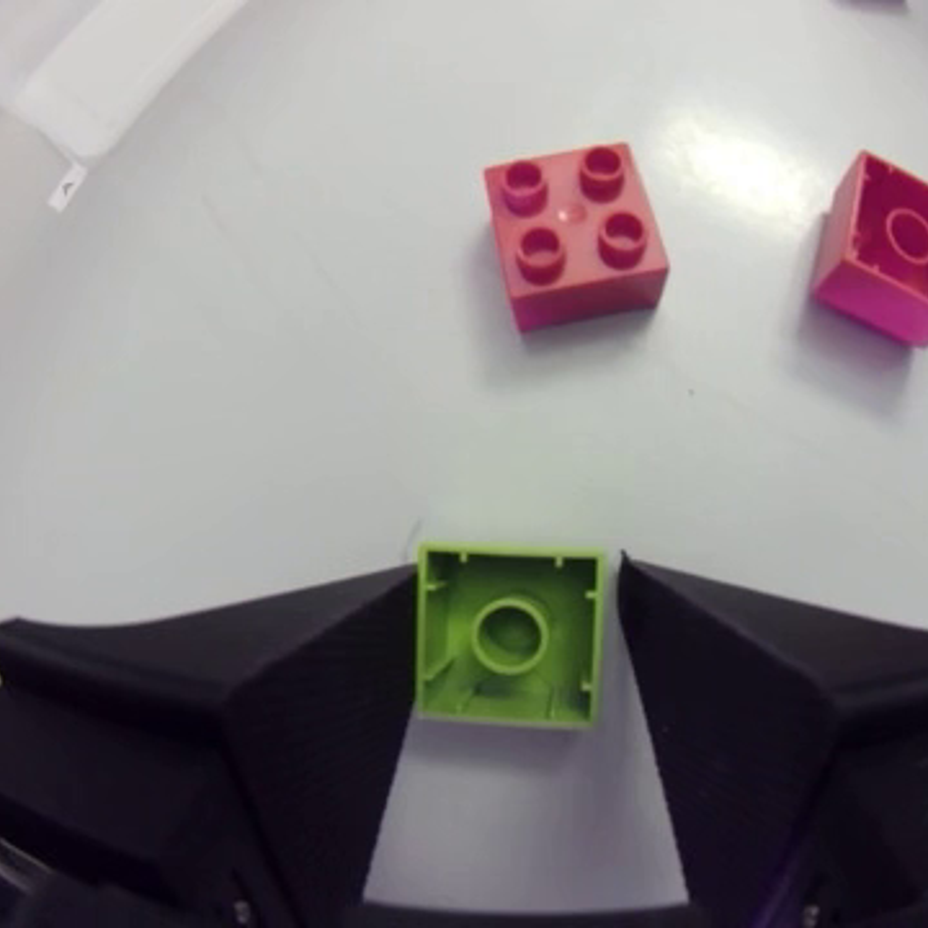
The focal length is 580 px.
Query: Do you know how wide the red duplo brick seen at (578, 235) is?
Result: 1.2 inches
Query: How far off is the red duplo brick seen at (578, 235) from whoever took this picture?
Result: 4.3 inches
Query: I'd like to know the distance between the red duplo brick seen at (578, 235) and the lime-green brick seen at (509, 661).
Result: 3.2 inches
